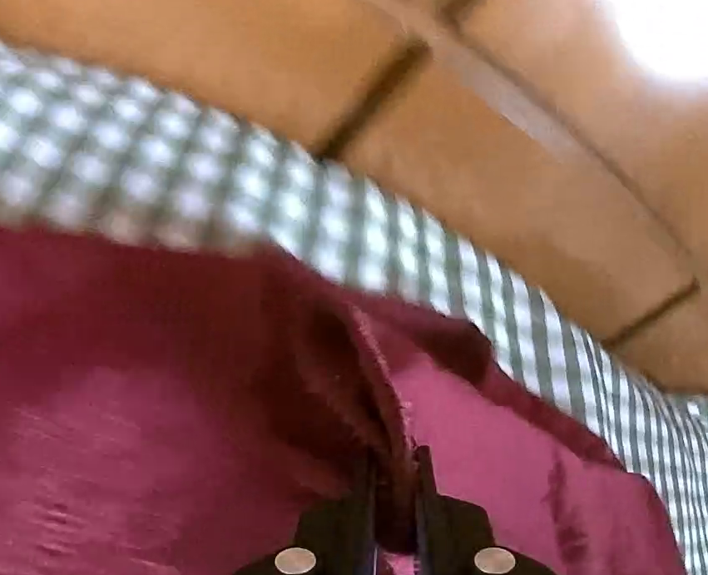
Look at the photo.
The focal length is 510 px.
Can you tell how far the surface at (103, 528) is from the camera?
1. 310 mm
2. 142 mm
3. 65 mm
2.
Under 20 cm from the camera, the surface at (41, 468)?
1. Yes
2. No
1.
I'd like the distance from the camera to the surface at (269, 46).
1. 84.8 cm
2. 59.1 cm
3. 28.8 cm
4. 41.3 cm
3.
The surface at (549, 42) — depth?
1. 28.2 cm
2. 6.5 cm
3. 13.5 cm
1.
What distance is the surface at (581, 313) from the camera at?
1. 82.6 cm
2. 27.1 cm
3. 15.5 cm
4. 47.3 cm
4.
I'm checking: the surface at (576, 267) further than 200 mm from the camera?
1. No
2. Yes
2.
